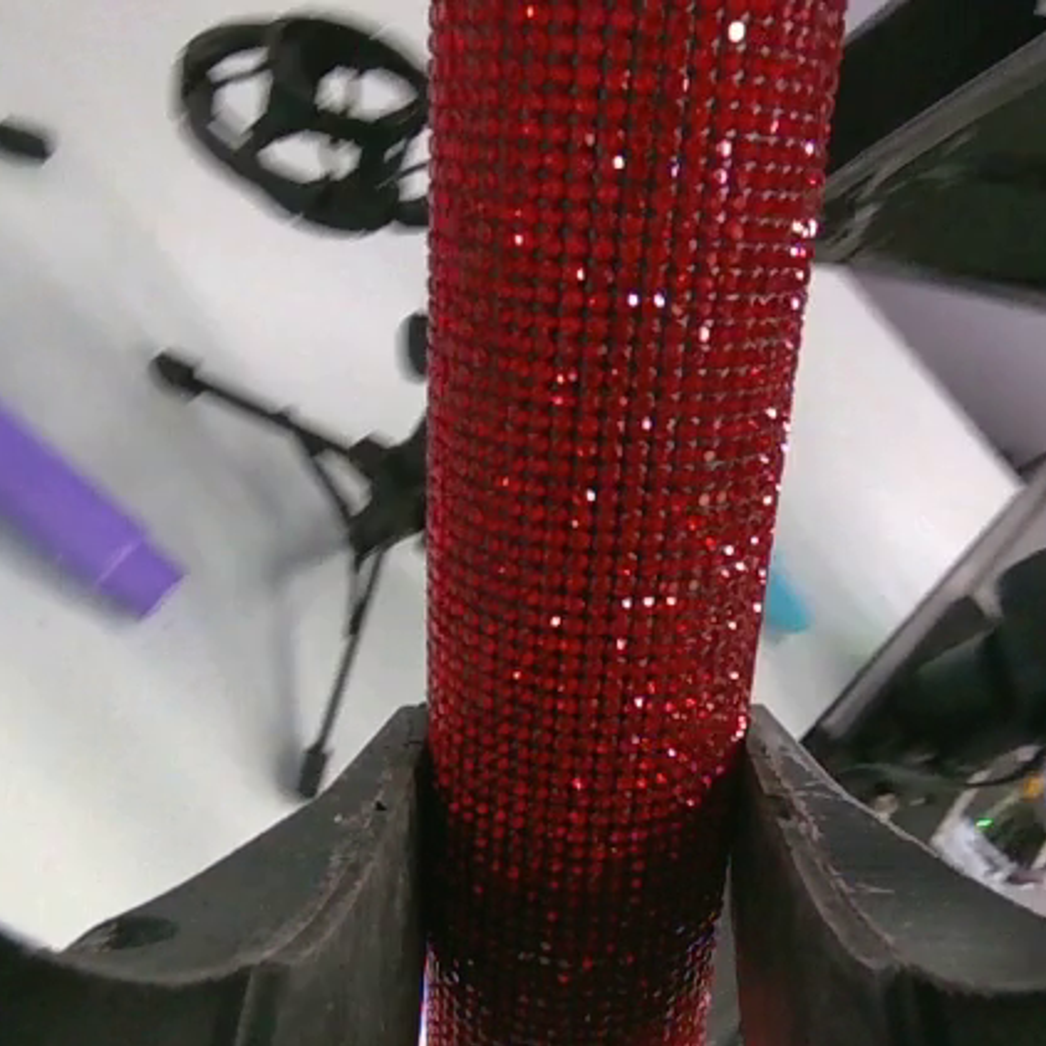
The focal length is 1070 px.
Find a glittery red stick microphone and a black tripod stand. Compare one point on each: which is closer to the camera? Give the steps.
Glittery red stick microphone: at (630, 117), depth: about 8.6 cm
Black tripod stand: at (382, 521), depth: about 42.0 cm
Comparison: 8.6 < 42.0
Answer: glittery red stick microphone
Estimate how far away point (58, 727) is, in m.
0.37
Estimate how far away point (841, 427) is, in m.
0.69
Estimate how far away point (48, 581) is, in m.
0.39
